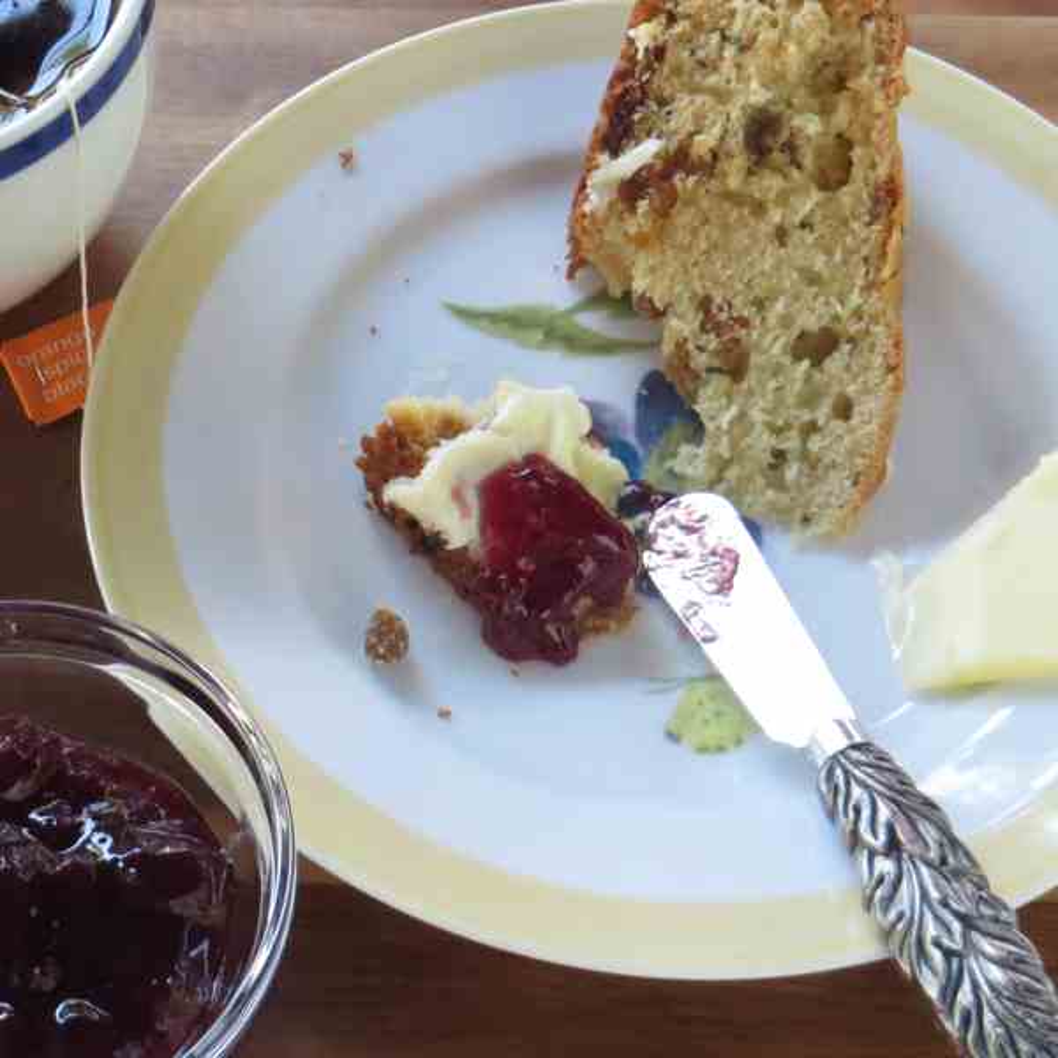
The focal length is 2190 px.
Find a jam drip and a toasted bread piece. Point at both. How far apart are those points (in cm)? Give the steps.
Jam drip: at (545, 561), depth ~ 42.4 cm
Toasted bread piece: at (406, 462), depth ~ 43.8 cm
Gap in the image plane ~ 3.4 cm
Depth gap = 43.8 - 42.4 = 1.4 cm
Straight-line distance = sqrt(gap in the image plane**2 + depth gap**2) = sqrt(3.4**2 + 1.4**2) = 3.7 cm
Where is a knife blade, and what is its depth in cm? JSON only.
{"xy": [741, 618], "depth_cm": 42.8}
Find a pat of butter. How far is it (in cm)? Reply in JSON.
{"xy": [499, 448], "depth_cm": 43.3}
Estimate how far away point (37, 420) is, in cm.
45.0
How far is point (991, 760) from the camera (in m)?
0.409
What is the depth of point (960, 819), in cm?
40.1
